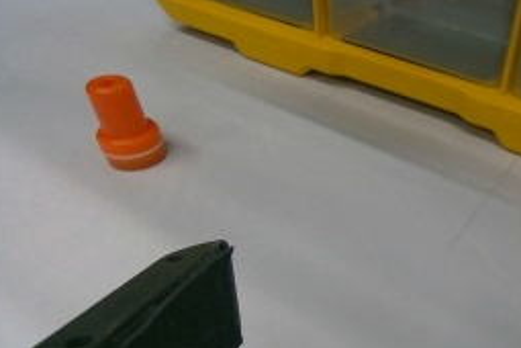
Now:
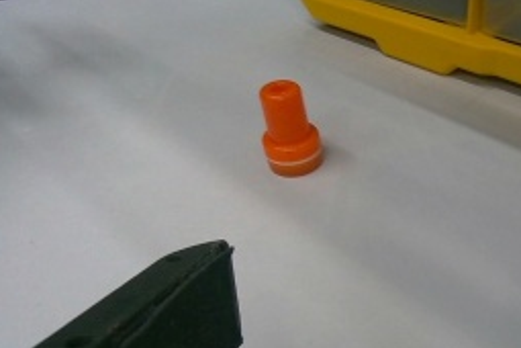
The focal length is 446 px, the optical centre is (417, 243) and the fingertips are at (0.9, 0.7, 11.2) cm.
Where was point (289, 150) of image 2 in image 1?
[124, 144]
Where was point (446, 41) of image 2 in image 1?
[296, 44]
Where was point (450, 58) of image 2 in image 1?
[303, 59]
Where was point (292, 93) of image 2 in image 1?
[122, 88]
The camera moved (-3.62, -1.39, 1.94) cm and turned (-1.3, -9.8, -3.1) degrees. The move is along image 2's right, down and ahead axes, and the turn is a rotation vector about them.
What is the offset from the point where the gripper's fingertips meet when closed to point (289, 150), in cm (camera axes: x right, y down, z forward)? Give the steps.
Match in image 1: (124, 144)
Lens distortion: small
Without the rotation = (124, 144) rotated by (1.3, 9.8, 3.1) degrees = (227, 130)
Disparity in x = 227 − 289 = -62 px
Pixels from centre = 227 − 417 = -190 px
Depth = (focal length × move right − pixels from centre × move ahead) ÷ disparity = (446 × (-3.62) − (-190) × 1.94) ÷ (-62) = (-1614.52 − (-368.6)) ÷ (-62) = -1245.92 ÷ (-62) = 20.1 cm
Right of the camera = (x − centre x) × depth ÷ focal length = (289 − 417) × 20.1 ÷ 446 = -5.8 cm
Down from the camera = (y − centre y) × depth ÷ focal length = (150 − 243) × 20.1 ÷ 446 = -4.2 cm
Offset = (right, down, depth) − fingertips = (-5.8, -4.2, 20.1) − (0.9, 0.7, 11.2) = (-6.7, -4.9, 8.9) cm
Would closing now pinch that exact spot? no
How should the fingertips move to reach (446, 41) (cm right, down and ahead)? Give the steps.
Match in image 1: (296, 44)
Lens distortion: small
Without the rotation = (296, 44) rotated by (1.3, 9.8, 3.1) degrees = (385, 34)
Disparity in x = 385 − 446 = -61 px
Pixels from centre = 385 − 417 = -32 px
Depth = (focal length × move right − pixels from centre × move ahead) ÷ disparity = (446 × (-3.62) − (-32) × 1.94) ÷ (-61) = (-1614.52 − (-62.08)) ÷ (-61) = -1552.44 ÷ (-61) = 25.4 cm
Right of the camera = (x − centre x) × depth ÷ focal length = (446 − 417) × 25.4 ÷ 446 = 1.7 cm
Down from the camera = (y − centre y) × depth ÷ focal length = (41 − 243) × 25.4 ÷ 446 = -11.5 cm
Offset = (right, down, depth) − fingertips = (1.7, -11.5, 25.4) − (0.9, 0.7, 11.2) = (0.8, -12.2, 14.2) cm
Would closing now pinch that exact spot? no
